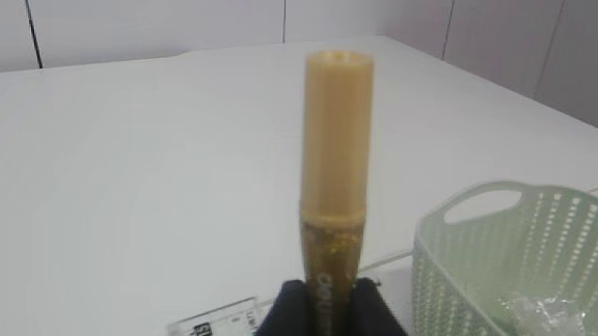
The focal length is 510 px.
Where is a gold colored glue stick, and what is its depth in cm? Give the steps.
Position in the image: (336, 201)
Edge pixels: (302, 248), (360, 251)
Apparent size = √((360 − 302)² + (251 − 248)²) = 58 px
Physical size ≈ 1.2 cm
Depth = focal length × physical size / apparent size = 510 × 1.2 / 58 = 10.6 cm
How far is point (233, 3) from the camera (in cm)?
83.6
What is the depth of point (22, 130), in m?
0.56
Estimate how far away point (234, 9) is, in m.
0.84
